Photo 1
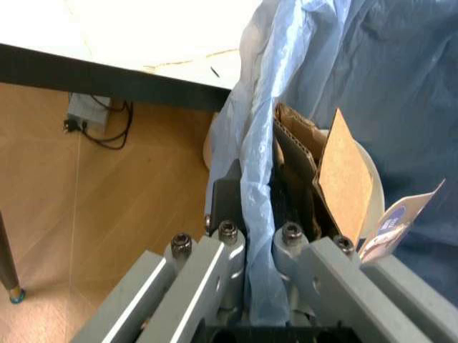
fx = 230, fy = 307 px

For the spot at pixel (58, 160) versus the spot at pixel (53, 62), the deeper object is the spot at pixel (58, 160).
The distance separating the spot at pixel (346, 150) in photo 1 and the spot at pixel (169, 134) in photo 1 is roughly 1035 mm.
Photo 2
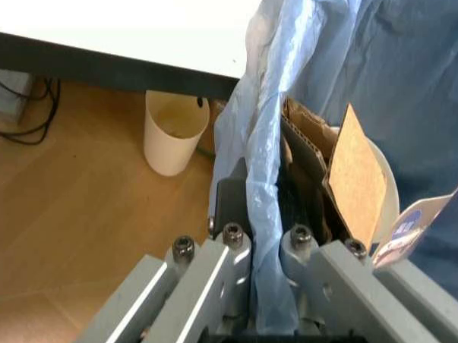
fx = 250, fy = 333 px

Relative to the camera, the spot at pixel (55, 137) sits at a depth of 894 mm.
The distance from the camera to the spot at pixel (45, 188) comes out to 824 mm.
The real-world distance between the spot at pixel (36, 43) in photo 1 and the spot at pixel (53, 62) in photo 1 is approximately 12 mm.
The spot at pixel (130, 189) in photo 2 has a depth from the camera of 935 mm.
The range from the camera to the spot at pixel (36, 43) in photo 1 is 151 mm.
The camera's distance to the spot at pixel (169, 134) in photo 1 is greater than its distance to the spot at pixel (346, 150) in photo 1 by 978 mm.
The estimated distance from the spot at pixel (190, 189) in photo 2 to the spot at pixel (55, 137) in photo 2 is 511 mm.
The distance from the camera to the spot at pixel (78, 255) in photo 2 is 792 mm.
